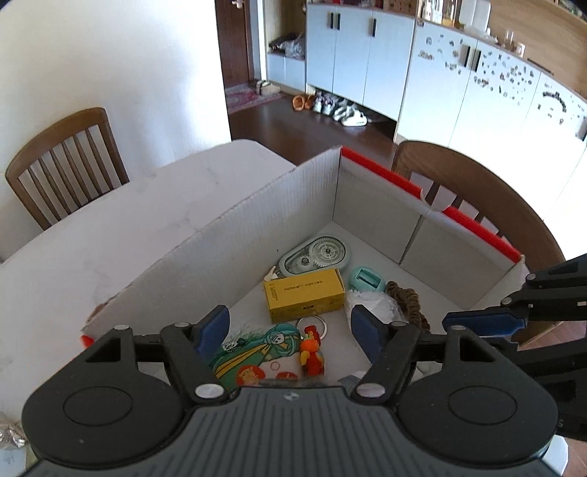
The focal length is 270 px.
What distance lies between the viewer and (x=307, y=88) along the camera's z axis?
2265mm

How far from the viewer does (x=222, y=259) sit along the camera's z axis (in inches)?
8.63

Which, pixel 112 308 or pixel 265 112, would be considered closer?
pixel 112 308

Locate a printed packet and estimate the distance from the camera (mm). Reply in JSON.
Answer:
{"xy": [257, 352], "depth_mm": 201}

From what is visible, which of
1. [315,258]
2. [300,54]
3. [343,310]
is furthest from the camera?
[300,54]

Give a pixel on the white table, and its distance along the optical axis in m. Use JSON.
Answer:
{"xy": [110, 228], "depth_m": 0.342}

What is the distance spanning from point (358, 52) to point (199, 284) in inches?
82.46

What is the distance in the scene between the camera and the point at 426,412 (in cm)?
4.6

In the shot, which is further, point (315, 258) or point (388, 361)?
point (315, 258)

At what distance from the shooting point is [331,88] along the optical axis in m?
2.05

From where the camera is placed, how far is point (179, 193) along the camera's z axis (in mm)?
384

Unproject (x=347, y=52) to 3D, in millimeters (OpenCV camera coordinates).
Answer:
(432, -1464, 1690)

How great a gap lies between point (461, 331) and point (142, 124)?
1.19 meters

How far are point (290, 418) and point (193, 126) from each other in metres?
1.26

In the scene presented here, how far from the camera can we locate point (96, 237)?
0.33 meters

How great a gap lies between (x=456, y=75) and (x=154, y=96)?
1607mm

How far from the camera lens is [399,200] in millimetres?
242

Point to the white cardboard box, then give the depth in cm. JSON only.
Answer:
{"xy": [239, 250], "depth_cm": 23.0}

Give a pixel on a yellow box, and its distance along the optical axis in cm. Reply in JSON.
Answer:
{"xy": [303, 295], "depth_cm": 24.0}

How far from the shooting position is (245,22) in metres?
2.12

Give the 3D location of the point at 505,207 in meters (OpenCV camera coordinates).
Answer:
(0.373, -0.064, 0.365)
